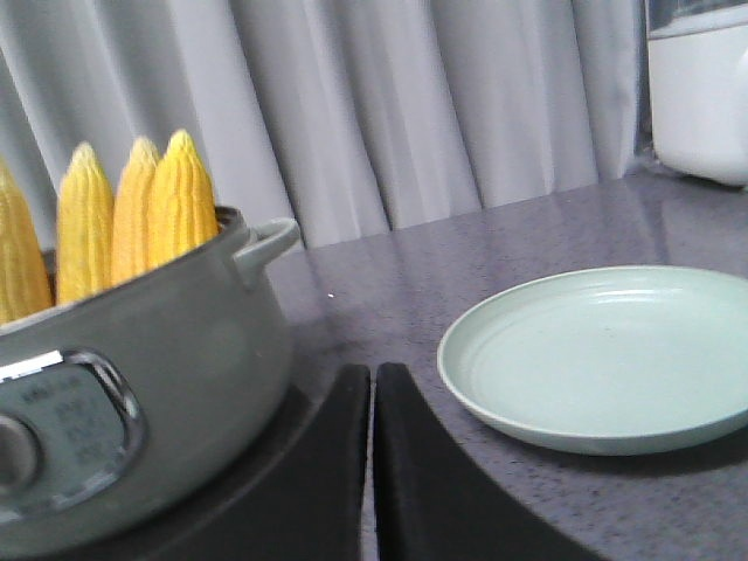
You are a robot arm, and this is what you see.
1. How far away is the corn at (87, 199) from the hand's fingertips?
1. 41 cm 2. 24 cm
1.
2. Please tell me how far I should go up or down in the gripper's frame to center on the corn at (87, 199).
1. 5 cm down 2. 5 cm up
1.
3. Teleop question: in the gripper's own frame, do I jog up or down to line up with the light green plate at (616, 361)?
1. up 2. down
2.
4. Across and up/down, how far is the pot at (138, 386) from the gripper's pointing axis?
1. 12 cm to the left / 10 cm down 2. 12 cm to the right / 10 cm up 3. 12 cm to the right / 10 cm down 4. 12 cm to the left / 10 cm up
1.
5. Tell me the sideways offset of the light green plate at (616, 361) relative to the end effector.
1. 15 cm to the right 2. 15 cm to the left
1.
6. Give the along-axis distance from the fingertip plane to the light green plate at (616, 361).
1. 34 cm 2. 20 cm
2.
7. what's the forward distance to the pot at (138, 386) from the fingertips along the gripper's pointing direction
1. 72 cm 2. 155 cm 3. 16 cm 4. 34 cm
3.
